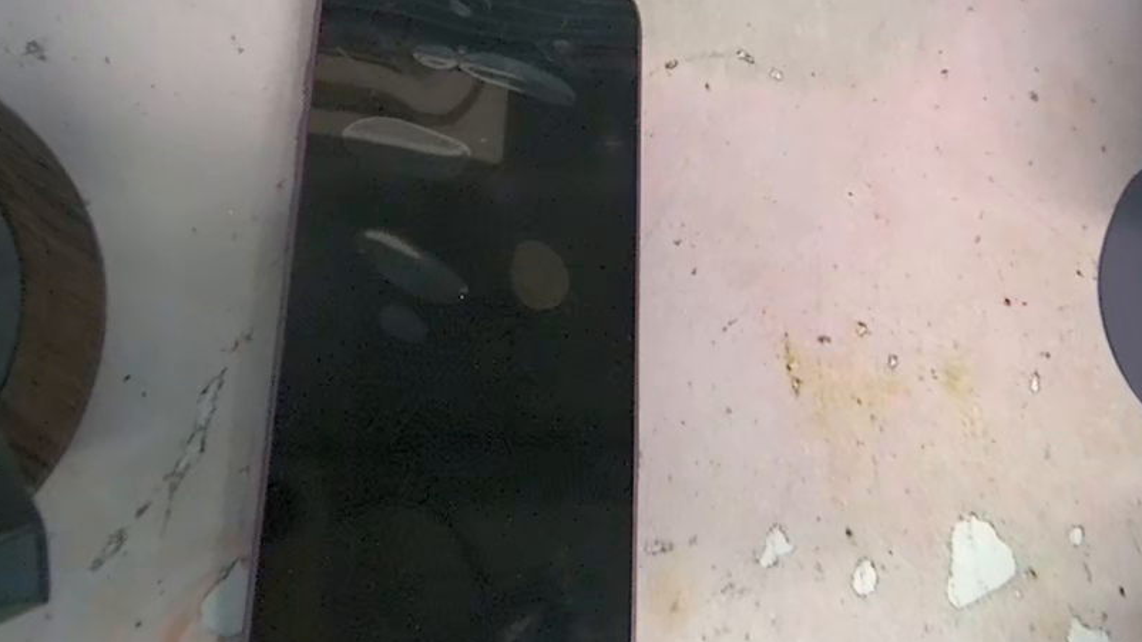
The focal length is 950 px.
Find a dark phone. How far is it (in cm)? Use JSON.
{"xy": [456, 406], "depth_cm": 19.0}
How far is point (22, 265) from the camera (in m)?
0.17
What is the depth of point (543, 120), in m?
0.21
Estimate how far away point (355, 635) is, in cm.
17.2
